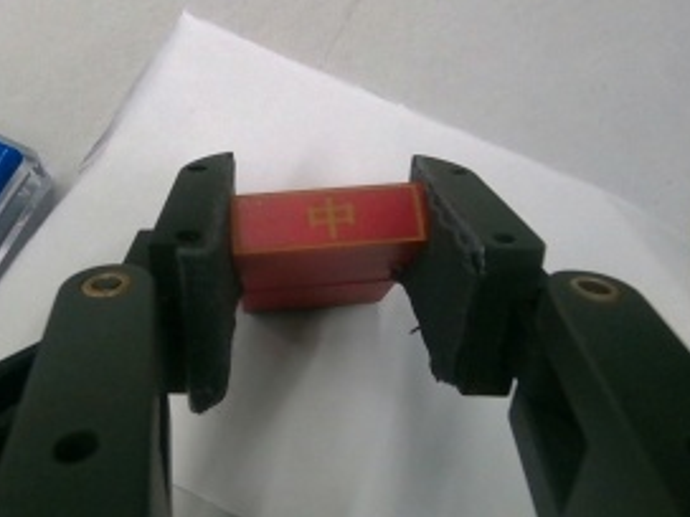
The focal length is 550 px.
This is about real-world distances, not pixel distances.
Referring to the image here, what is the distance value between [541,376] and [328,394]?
0.052m

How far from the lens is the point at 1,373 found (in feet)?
0.227

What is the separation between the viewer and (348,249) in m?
0.100

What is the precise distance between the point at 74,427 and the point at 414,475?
8.5cm

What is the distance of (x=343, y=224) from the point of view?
100 millimetres

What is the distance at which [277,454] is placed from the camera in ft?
0.380

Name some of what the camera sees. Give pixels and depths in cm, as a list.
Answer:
- small block (325, 247): 9.8 cm

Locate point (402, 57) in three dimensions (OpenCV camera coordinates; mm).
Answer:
(15, -55, 153)

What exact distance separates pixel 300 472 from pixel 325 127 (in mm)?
83

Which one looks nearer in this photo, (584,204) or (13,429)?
(13,429)

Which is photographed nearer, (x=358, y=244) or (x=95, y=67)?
(x=358, y=244)

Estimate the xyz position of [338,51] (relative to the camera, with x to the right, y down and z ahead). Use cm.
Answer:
(-0.2, -5.7, 15.0)

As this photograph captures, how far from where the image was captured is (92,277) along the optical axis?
0.246 feet

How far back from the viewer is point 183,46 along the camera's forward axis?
5.61 inches

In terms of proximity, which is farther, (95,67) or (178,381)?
(95,67)

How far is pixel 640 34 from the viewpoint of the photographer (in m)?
0.170

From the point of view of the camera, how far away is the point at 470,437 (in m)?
0.124

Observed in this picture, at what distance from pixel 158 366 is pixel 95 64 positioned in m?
0.105
